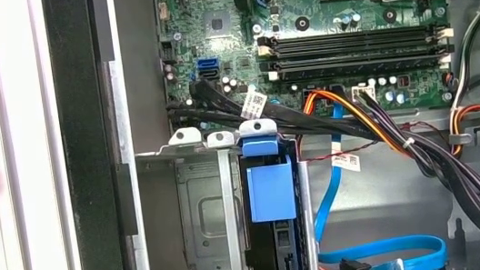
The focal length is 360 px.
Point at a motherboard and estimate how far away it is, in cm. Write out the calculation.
Location: (282, 27)
Opposite edges: (159, 32), (450, 32)
Size in the image = 450 - 159 = 291 px
Actual size ≈ 24.2 cm
Distance = focal length × actual size / size in the image = 360 × 24.2 / 291 = 29.9 cm
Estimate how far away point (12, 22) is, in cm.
31.9
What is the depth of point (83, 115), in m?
0.151
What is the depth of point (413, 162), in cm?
33.4
